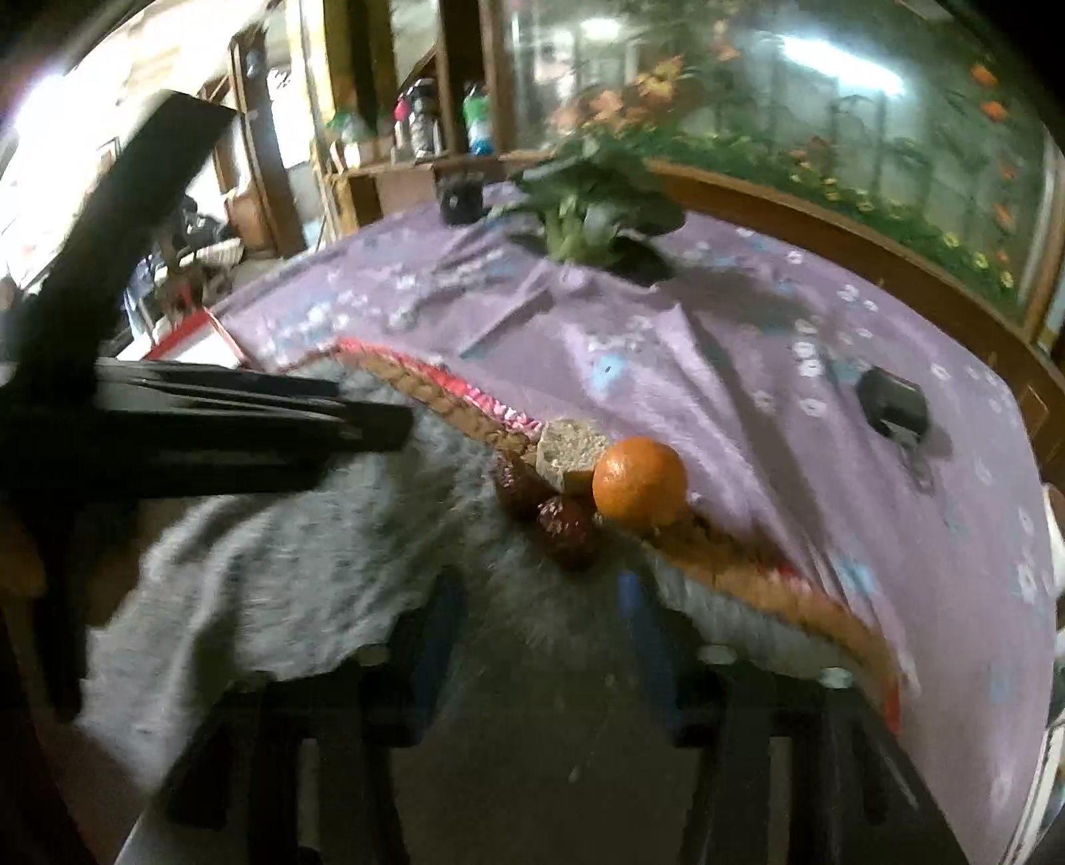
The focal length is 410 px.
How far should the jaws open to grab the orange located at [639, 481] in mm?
about 34 millimeters
